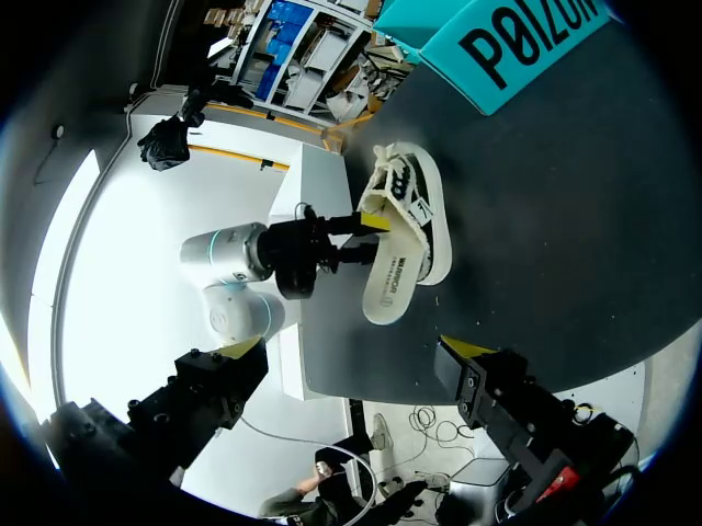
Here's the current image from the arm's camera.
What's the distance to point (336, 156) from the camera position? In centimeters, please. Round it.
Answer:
Approx. 66 cm
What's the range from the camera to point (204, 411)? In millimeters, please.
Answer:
Approx. 53 mm
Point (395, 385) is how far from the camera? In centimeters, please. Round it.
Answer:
Approx. 36 cm
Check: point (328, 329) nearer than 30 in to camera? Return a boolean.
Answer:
True
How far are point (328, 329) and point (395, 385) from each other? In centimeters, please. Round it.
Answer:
Approx. 28 cm
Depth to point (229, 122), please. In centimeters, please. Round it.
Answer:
Approx. 168 cm
